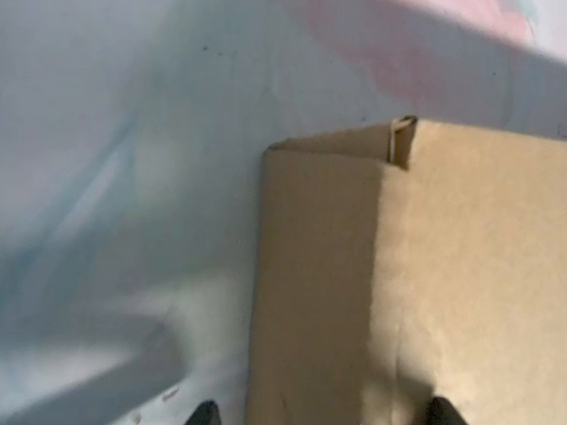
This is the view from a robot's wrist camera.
Say right or left: where are the gripper jaws relative to the box at pixel (484, 268) in the photo? -> left
Does pushing the gripper 5.8cm ahead make its fingertips undershoot the box at pixel (484, 268)? -> No
